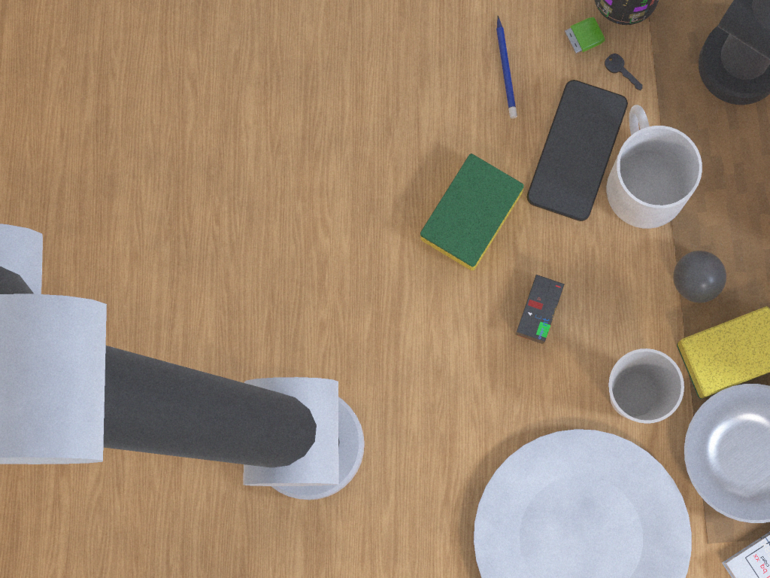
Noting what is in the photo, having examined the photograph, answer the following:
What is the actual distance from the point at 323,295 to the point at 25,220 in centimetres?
35.1

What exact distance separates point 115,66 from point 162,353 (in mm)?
338

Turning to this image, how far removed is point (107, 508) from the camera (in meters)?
1.640

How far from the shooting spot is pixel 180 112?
1708 mm

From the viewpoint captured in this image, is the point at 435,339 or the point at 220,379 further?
the point at 435,339

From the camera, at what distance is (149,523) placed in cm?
163.5

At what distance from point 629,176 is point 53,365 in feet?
2.984

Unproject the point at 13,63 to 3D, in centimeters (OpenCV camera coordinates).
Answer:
(-43.0, -26.0, 172.6)

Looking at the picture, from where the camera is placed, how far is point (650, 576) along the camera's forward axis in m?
1.593

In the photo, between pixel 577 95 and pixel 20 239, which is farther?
pixel 577 95

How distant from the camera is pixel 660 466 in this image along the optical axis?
5.251ft

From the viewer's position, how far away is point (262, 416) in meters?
1.264

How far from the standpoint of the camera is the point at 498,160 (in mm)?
1683

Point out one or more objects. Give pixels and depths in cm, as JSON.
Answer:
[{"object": "mug", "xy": [653, 173], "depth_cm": 166.6}, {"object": "box", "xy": [540, 309], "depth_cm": 162.7}]

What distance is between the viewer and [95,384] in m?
0.935

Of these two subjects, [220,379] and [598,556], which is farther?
[598,556]

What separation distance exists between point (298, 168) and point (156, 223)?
0.173 m

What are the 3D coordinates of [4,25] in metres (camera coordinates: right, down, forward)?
(-0.442, -0.306, 1.734)
